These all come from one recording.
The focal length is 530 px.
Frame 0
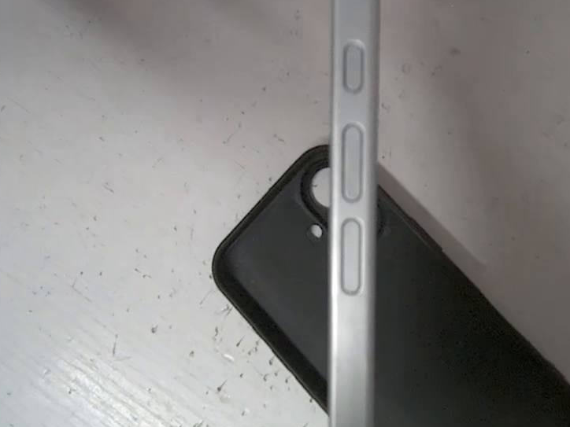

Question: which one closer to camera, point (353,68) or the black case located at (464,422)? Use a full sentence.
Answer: Of point (353,68) and the black case located at (464,422), the shallower in depth is point (353,68).

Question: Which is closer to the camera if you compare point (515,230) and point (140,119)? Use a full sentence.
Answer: Between point (140,119) and point (515,230), the nearer to the camera turns out to be point (515,230).

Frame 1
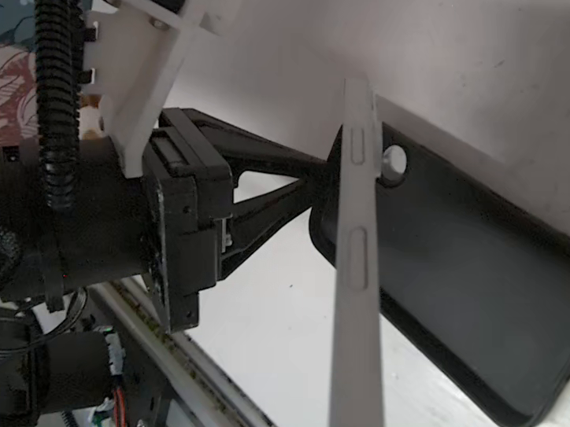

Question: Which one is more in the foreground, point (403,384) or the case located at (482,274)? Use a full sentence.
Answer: Depth-wise, of point (403,384) and the case located at (482,274), the nearer is the case located at (482,274).

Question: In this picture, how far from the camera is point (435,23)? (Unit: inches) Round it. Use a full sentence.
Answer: The picture puts point (435,23) at a depth of 10 in.

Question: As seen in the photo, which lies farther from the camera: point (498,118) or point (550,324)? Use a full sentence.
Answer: Between point (550,324) and point (498,118), the one that lies farther from the camera is point (498,118).

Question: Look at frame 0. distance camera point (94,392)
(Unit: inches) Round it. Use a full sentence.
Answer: Along the camera's viewing axis, point (94,392) is 9 in out.

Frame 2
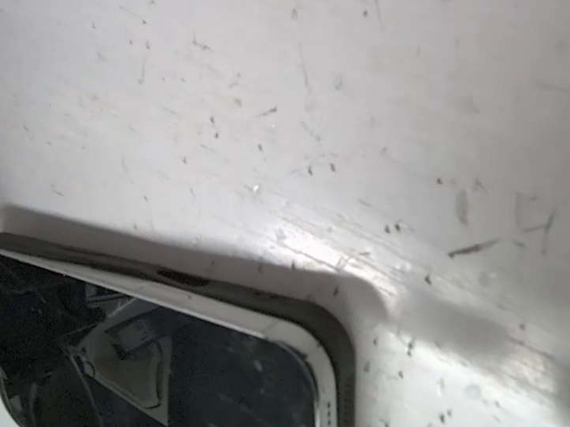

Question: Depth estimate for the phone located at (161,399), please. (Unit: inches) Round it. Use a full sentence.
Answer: The distance between the lens and the phone located at (161,399) is 6 in.

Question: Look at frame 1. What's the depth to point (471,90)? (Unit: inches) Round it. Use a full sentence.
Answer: Looking through the camera, point (471,90) is about 9 in away.

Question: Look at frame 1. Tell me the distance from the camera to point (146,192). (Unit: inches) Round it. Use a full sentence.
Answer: Looking through the camera, point (146,192) is about 8 in away.

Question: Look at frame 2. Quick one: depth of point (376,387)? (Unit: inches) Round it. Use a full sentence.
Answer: Looking through the camera, point (376,387) is about 5 in away.

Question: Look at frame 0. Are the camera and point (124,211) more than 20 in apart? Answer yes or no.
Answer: No.

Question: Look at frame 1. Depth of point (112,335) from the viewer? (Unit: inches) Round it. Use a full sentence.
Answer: The scene depth at point (112,335) is 20 in.

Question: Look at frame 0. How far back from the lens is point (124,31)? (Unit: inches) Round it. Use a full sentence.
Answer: As far as I can tell, point (124,31) is 10 in from the camera.

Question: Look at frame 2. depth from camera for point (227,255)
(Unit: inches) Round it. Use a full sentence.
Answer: The camera is separated from point (227,255) by 6 in.

